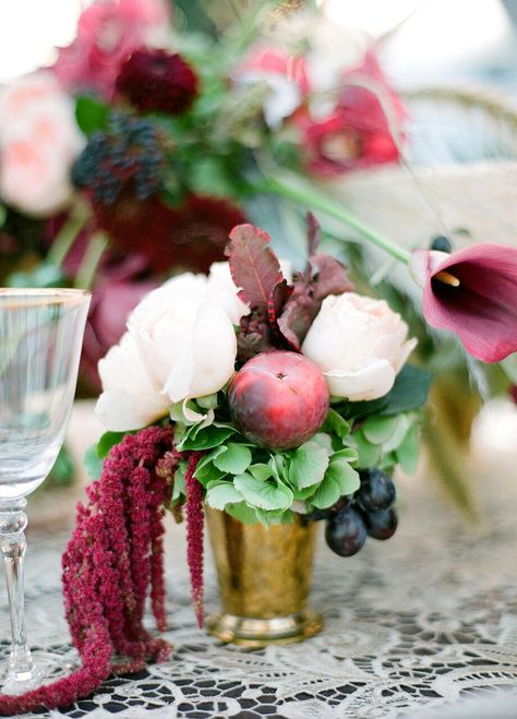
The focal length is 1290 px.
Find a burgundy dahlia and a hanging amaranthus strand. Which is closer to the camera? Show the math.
Burgundy dahlia: pixel (172, 229), depth ≈ 82.1 cm
Hanging amaranthus strand: pixel (194, 532), depth ≈ 62.4 cm
Depths: 62.4 < 82.1
Closer: hanging amaranthus strand
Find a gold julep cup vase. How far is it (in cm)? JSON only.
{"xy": [262, 580], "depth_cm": 67.6}
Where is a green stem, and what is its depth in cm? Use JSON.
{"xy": [331, 211], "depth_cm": 77.6}
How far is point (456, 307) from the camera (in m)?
0.650
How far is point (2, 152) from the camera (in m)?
0.848
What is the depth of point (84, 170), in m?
0.810
